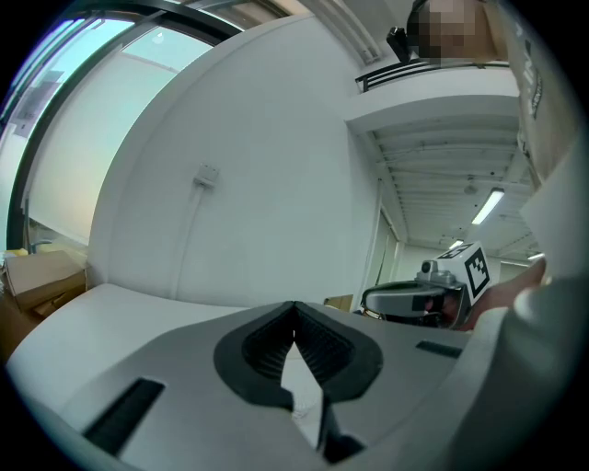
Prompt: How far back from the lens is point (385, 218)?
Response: 8.8 feet

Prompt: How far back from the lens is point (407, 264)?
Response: 12.9 feet

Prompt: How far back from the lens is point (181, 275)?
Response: 1.5 feet

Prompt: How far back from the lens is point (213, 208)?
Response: 1.7 feet

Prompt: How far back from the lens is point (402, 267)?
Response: 13.1 feet

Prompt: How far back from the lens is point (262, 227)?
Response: 2.2 feet

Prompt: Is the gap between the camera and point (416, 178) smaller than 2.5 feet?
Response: No

